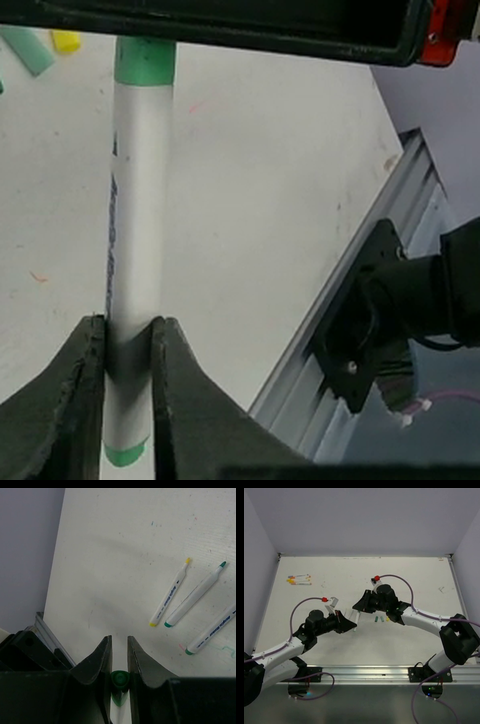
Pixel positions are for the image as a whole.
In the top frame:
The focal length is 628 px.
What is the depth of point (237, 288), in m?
0.401
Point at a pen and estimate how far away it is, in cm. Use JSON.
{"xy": [140, 199], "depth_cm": 12.8}
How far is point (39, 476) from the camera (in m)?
0.061
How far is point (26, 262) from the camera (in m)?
0.283
